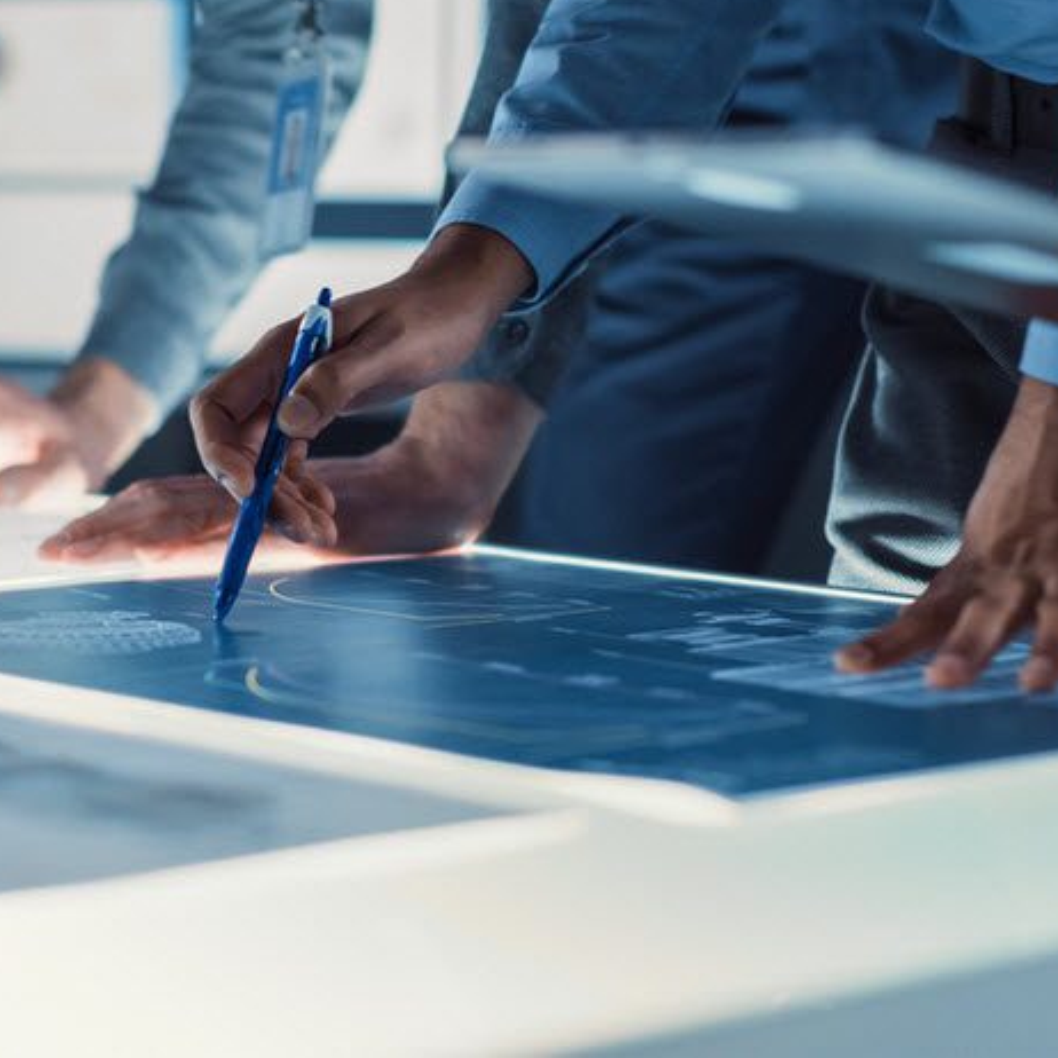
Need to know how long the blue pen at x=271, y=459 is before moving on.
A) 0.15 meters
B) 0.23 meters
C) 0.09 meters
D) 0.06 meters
A)
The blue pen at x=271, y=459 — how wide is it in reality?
0.01 meters
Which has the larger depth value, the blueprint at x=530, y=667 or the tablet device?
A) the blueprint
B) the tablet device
A)
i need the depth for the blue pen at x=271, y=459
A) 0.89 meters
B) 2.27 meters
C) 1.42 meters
C)
